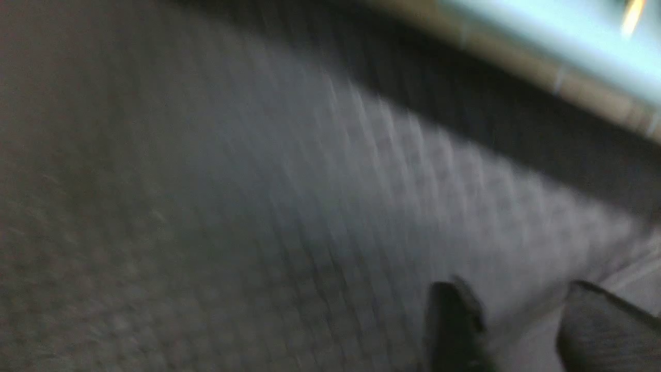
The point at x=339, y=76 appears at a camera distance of 21.4 cm.
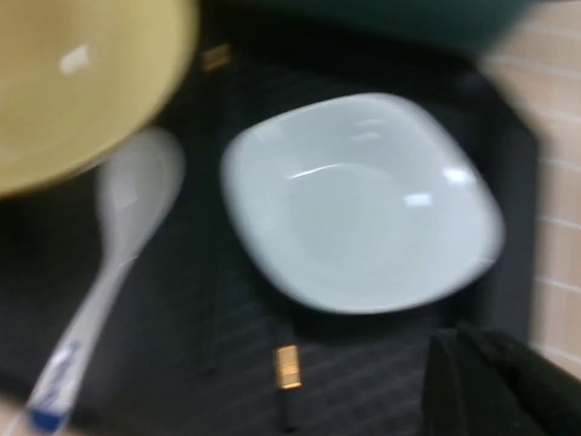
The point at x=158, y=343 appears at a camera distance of 27.7 cm.
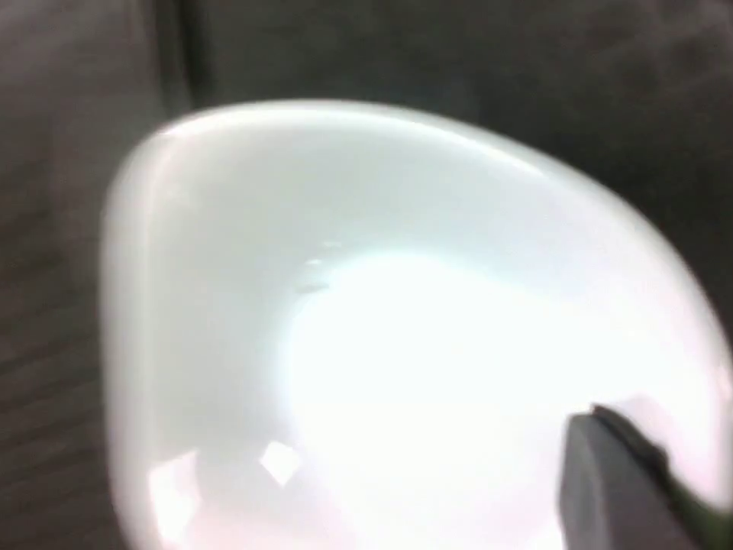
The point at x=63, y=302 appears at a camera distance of 18.5 cm.
